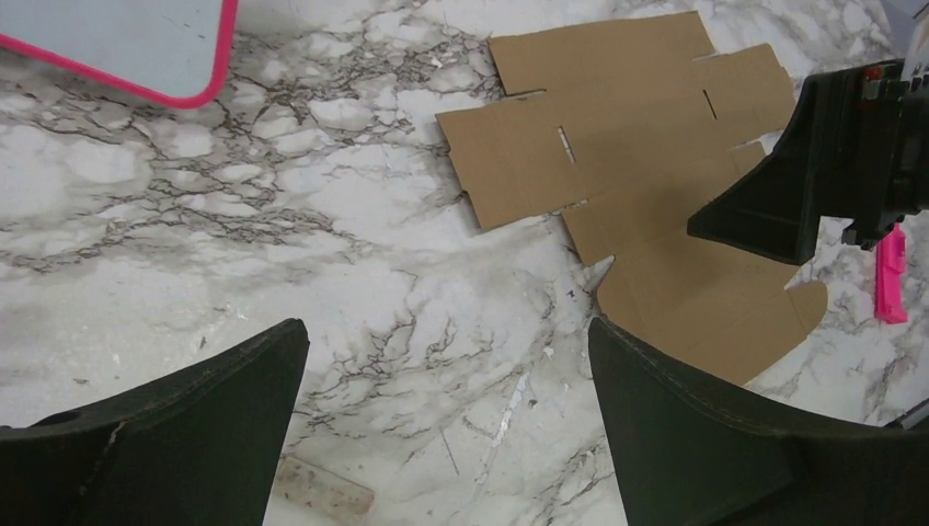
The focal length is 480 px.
the cardboard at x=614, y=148 forward offset from the jaw tips along the tool axis	24.5 cm
required lateral move for the cardboard	Right
